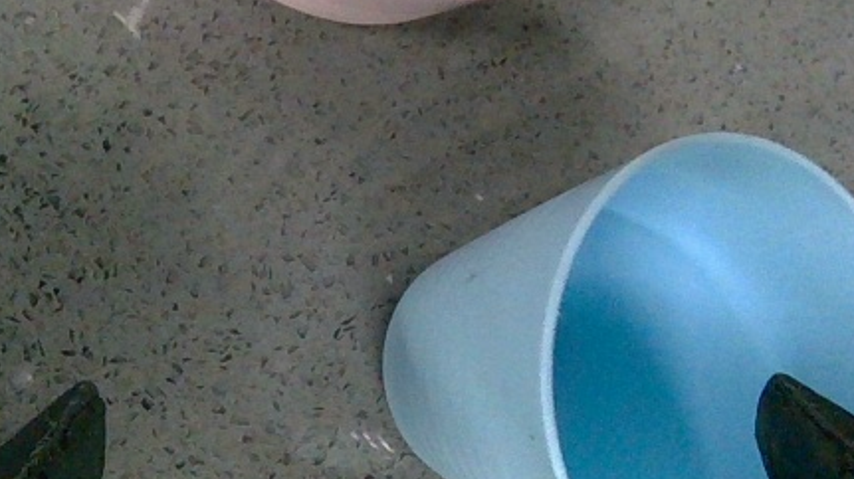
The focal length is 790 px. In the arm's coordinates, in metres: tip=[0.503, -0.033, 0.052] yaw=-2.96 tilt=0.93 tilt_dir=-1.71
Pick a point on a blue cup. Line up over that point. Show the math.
Blue cup: at (680, 373)
Where the gripper would land: (254, 438)
Offset right in the image ≈ 0.076 m
Offset up in the image ≈ 0.013 m
Image right, in the arm's axes = (cos(yaw), sin(yaw)) = (cos(-2.96), sin(-2.96)) = (-0.984, -0.181)
Image up, in the arm's axes = (-sin(yaw), cos(yaw)) = (0.181, -0.984)
Move = offset right * image right + offset up * image up = 0.076 * (-0.984, -0.181) + 0.013 * (0.181, -0.984) = (-0.072, -0.027) m
New position = tip + move = (0.503, -0.033) + (-0.072, -0.027) = (0.431, -0.060) m
Length of the move = sqrt((-0.072)^2 + (-0.027)^2) = 0.077 m
Lined up before moving (within 0.02 m)? 0.077 >= 0.02, so no
